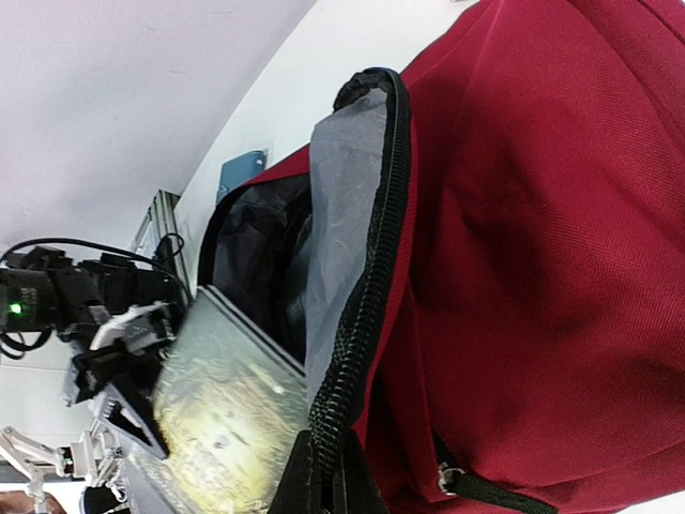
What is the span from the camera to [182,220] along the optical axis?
0.605 metres

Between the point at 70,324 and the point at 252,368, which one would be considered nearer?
the point at 252,368

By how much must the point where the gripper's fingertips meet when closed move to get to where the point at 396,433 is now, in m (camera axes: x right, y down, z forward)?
(0.025, 0.027, 0.058)

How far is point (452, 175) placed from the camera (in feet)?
0.552

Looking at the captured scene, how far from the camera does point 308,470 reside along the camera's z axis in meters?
0.072

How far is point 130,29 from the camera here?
0.386 m

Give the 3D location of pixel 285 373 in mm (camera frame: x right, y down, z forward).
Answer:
(-29, 68, 210)

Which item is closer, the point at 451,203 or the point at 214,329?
the point at 451,203

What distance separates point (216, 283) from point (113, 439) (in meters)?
0.724

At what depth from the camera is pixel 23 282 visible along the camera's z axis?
229 millimetres

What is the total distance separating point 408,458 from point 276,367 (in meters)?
0.098

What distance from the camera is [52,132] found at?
44.0 cm

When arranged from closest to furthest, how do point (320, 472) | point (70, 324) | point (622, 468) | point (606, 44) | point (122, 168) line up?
point (320, 472) → point (622, 468) → point (606, 44) → point (70, 324) → point (122, 168)

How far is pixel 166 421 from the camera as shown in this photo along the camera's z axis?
0.255 meters

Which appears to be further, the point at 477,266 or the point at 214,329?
the point at 214,329

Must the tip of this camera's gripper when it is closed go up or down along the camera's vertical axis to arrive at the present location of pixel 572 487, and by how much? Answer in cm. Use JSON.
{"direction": "down", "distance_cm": 4.3}

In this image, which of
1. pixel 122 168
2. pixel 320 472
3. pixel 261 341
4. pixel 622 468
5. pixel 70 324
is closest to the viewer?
pixel 320 472

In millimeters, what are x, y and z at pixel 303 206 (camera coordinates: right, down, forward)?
(-29, -49, 344)

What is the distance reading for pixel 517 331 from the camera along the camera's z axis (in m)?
0.135

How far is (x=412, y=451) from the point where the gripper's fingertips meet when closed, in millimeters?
66

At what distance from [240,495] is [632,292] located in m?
0.274

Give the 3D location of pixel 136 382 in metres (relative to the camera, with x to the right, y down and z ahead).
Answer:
(-0.166, 0.105, 0.267)

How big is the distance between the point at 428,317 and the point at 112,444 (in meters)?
0.915

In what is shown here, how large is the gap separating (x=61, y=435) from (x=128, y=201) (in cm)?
183.3

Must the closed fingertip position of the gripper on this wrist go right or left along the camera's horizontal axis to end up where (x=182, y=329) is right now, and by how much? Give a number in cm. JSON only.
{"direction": "left", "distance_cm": 10.9}

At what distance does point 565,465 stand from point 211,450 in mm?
231

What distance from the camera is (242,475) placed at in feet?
0.748
